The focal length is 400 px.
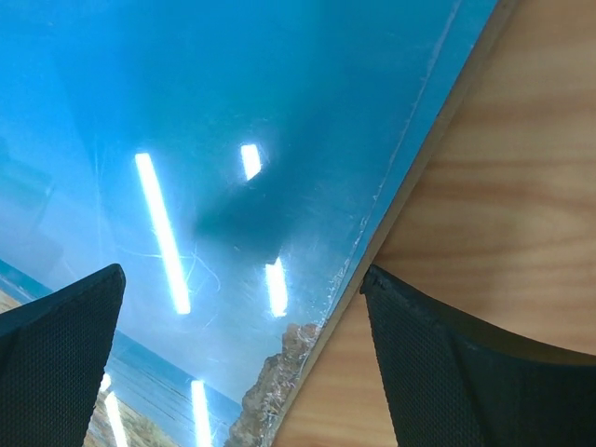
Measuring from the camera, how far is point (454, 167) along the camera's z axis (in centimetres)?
13.4

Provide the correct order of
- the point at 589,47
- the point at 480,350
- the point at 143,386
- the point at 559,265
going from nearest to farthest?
1. the point at 480,350
2. the point at 589,47
3. the point at 559,265
4. the point at 143,386

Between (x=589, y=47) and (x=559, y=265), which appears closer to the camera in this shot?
(x=589, y=47)

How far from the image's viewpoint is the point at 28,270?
7.77 inches

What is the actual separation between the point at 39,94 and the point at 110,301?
0.10 meters

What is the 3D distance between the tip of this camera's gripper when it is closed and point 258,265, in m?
0.01

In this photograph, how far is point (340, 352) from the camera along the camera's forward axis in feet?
0.56

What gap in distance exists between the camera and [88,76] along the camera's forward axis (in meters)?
0.15

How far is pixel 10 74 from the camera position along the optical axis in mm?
159

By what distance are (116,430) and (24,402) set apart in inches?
6.73

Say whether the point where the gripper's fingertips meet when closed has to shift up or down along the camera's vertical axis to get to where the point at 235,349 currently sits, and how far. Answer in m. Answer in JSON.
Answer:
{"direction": "down", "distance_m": 0.038}

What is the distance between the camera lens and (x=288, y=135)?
13.9cm

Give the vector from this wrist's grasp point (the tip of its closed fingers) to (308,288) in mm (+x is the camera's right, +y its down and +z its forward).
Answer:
(24, 7, 11)

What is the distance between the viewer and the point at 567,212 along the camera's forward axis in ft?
0.43

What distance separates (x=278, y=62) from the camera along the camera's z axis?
0.13 meters

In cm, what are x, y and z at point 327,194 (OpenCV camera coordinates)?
(1.0, -1.0, 14.4)

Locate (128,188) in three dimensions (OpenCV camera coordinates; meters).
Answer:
(-0.072, -0.015, 0.164)

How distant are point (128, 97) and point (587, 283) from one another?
0.17m

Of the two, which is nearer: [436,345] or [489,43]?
[436,345]

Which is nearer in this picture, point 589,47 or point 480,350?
point 480,350

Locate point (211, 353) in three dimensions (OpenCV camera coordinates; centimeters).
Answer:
(-4.0, 6.0, 18.3)

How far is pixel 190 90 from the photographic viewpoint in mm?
141

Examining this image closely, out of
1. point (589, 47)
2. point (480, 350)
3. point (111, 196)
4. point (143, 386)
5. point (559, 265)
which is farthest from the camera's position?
point (143, 386)

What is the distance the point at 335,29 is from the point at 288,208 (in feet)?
0.20

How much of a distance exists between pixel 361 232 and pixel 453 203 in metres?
0.03

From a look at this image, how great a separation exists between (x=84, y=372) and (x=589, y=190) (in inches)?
6.23

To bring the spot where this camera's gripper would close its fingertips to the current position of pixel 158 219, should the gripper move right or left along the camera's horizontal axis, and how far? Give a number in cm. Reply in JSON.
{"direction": "left", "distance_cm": 3.9}
